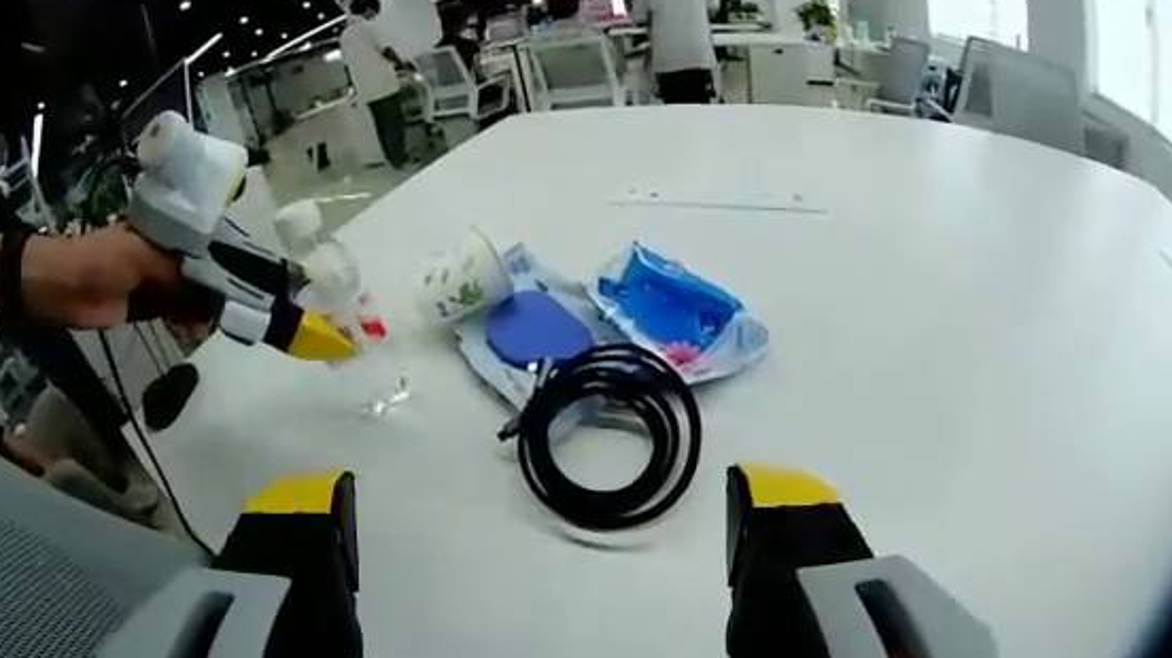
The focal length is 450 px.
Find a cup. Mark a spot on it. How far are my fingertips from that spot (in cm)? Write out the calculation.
Where the fingertips would meet: at (575, 468), depth ≈ 12.8 cm
Cup: at (468, 281), depth ≈ 38.1 cm
Ahead = object depth - fingertip depth = 38.1 - 12.8 = 25.3 cm
Right of the fingertips ≈ -7.1 cm
Down from the fingertips ≈ -5.9 cm
Distance = √(ahead² + right² + down²) = √(25.3² + (-7.1)² + (-5.9)²) = 26.9 cm
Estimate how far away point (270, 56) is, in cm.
478.0
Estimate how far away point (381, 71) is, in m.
3.178
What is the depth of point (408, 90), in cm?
334.4
